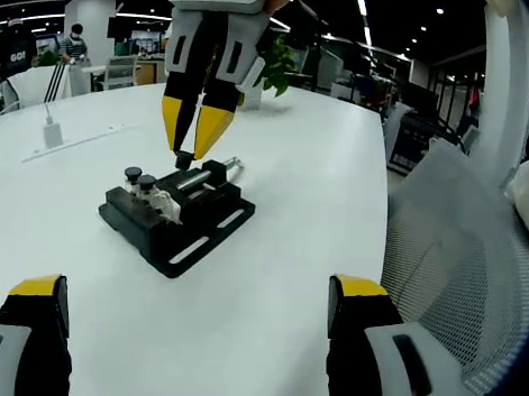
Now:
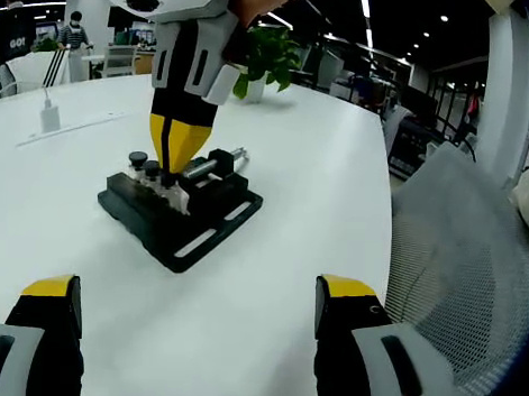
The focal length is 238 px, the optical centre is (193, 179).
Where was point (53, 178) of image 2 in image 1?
[57, 193]
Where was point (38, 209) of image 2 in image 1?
[43, 222]
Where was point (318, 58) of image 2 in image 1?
[317, 60]
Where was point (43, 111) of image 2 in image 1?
[45, 127]
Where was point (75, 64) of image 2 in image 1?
[76, 77]
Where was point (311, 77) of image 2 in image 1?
[311, 79]
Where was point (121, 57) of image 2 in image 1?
[122, 68]
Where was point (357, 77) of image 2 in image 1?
[357, 76]
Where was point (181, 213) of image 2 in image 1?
[174, 223]
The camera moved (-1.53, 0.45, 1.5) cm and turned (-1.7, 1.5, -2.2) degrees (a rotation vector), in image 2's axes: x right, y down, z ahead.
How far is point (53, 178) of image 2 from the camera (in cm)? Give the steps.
In image 1: (57, 193)
Lens distortion: too large to triangulate
Depth ~ 28.9 cm
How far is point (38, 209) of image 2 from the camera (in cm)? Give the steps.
In image 1: (43, 222)
Lens distortion: too large to triangulate
Depth ~ 23.3 cm
